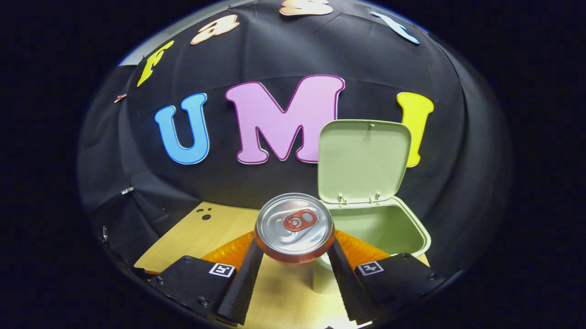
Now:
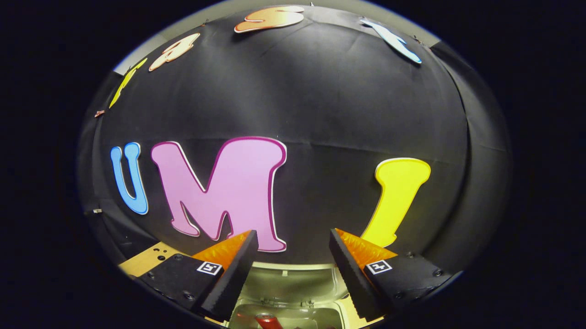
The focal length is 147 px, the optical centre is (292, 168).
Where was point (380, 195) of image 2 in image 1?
[402, 114]
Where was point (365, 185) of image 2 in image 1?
[392, 107]
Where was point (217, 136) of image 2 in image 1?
[294, 75]
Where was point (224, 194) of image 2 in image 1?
[300, 112]
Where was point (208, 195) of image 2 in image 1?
[286, 115]
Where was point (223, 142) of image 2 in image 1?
[302, 77]
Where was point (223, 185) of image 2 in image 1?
[301, 106]
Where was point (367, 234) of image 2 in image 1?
hidden
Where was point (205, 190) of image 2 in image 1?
[284, 111]
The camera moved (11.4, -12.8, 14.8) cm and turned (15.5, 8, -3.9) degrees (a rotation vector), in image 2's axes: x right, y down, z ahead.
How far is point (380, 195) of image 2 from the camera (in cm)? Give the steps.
Same point in image 1: (402, 114)
Lens distortion: too large to triangulate
Depth ≈ 25.9 cm
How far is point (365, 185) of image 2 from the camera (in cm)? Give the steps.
Same point in image 1: (392, 107)
Lens distortion: too large to triangulate
Depth ≈ 25.6 cm
